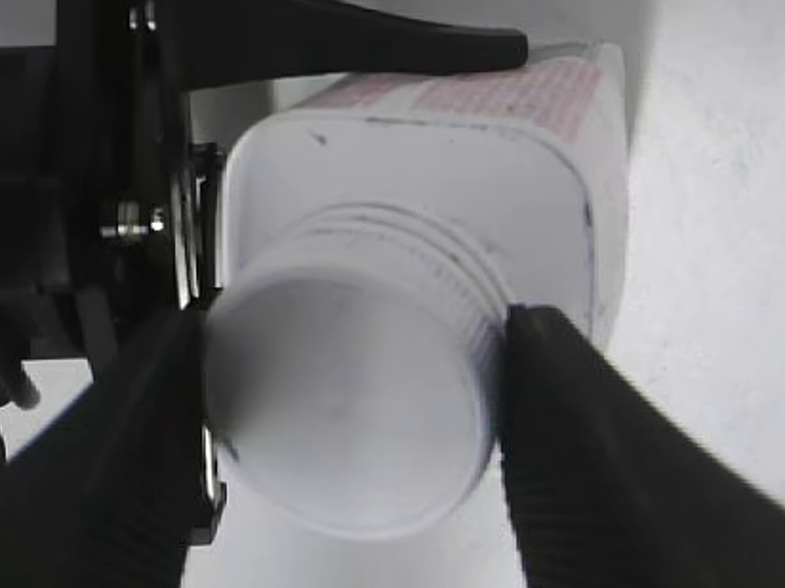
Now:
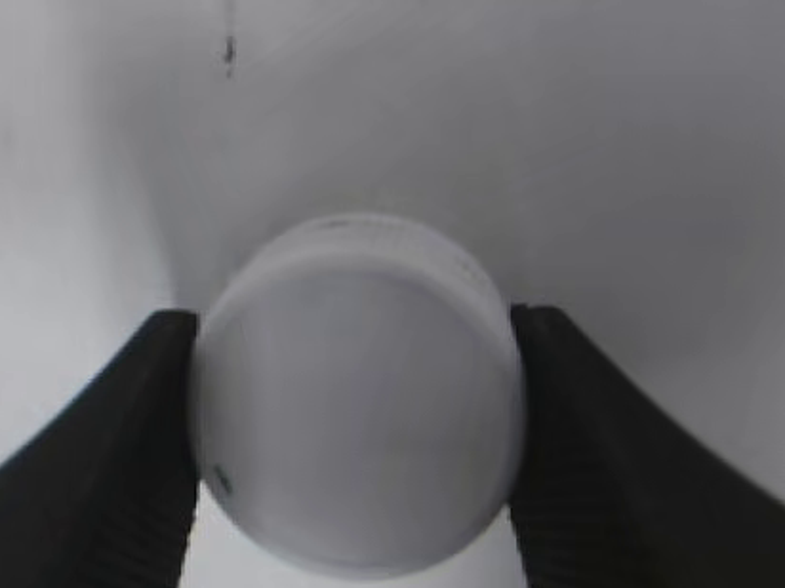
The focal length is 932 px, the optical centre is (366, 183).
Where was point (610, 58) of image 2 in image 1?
out of view
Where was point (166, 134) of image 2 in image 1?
out of view
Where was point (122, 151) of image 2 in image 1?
out of view
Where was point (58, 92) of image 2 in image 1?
out of view
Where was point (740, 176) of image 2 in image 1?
out of view
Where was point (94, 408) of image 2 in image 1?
on the gripper
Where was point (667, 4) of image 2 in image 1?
out of view
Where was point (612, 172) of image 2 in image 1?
out of view
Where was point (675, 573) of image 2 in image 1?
on the gripper
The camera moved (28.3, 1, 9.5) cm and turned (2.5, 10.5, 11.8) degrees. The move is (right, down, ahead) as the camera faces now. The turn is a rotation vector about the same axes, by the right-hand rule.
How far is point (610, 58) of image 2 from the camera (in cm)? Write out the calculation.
Same point in image 1: out of view, so can't triangulate
Depth by eye ≈ 11.0 cm
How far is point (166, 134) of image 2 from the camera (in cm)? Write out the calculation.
Same point in image 1: out of view, so can't triangulate
Depth by eye ≈ 11.8 cm
